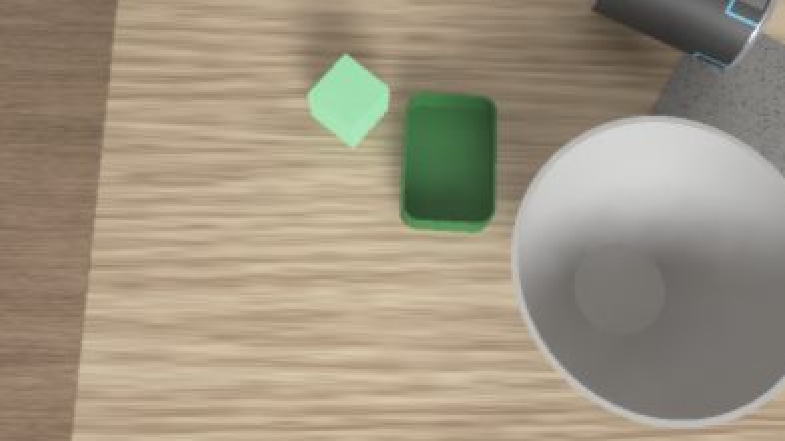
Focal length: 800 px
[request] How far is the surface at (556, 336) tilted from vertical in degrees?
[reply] Approx. 29 degrees
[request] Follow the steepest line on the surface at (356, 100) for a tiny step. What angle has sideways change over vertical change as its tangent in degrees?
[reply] Approx. 89 degrees
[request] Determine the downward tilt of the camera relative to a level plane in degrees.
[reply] Approx. 76 degrees
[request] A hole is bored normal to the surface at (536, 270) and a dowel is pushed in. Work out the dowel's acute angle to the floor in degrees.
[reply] Approx. 31 degrees
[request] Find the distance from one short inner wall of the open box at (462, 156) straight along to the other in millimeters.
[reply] Approx. 88 millimetres
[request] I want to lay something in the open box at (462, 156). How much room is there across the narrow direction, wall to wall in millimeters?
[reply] Approx. 58 millimetres
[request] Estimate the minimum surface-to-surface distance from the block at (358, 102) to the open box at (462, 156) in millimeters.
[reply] Approx. 14 millimetres
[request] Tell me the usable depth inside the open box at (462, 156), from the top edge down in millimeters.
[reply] Approx. 21 millimetres
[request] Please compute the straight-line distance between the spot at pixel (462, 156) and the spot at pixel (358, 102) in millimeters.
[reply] Approx. 84 millimetres
